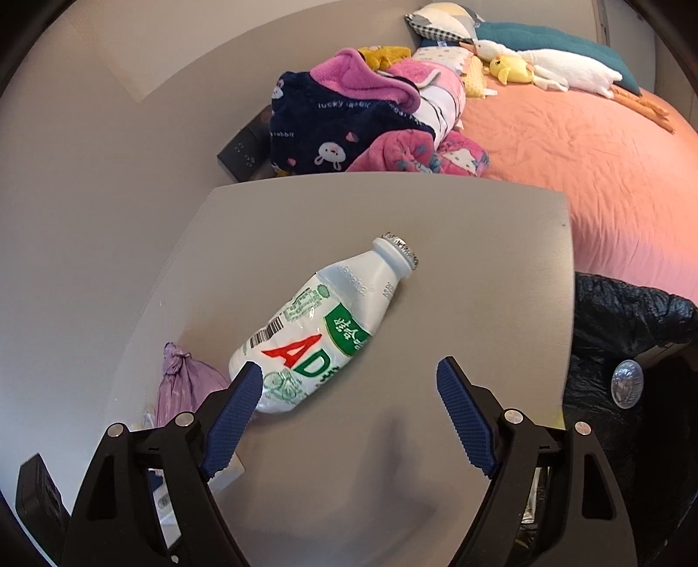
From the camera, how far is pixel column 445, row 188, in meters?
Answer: I'd say 0.211 m.
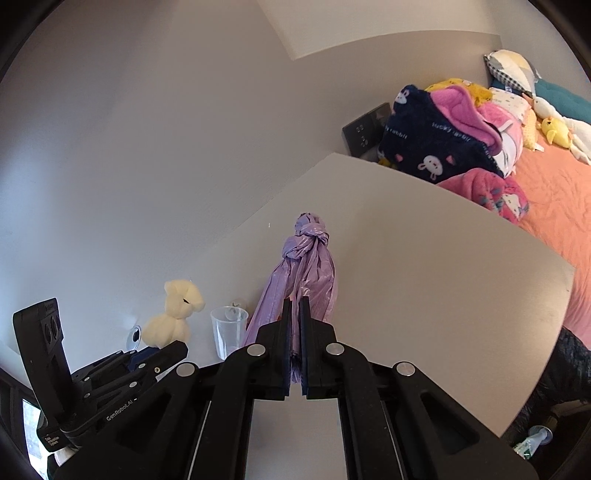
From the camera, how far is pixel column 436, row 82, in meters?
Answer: I'd say 0.503 m.
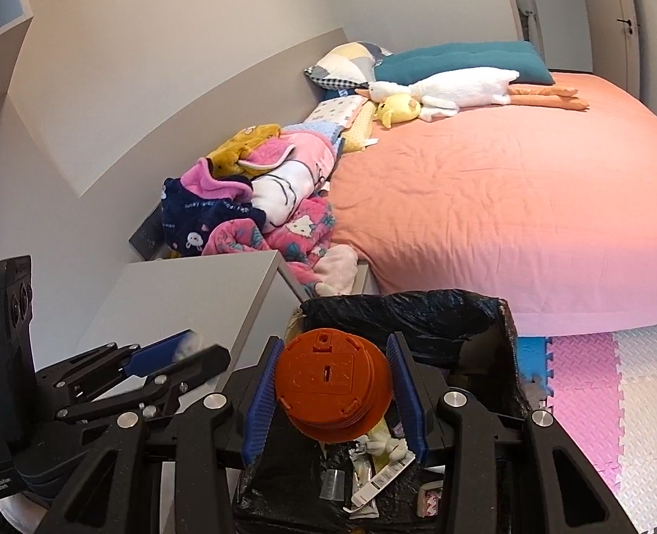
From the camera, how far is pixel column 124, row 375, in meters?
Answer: I'd say 0.155 m.
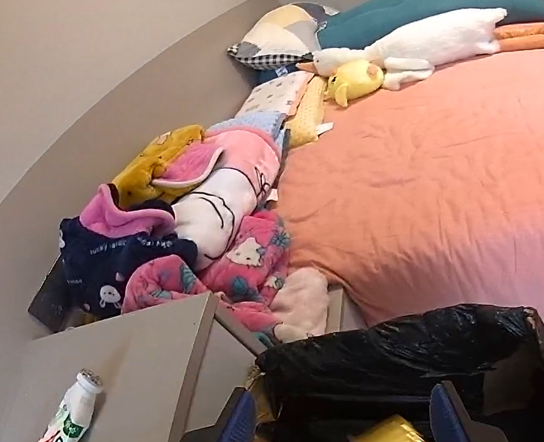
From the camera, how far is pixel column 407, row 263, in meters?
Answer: I'd say 0.704 m.
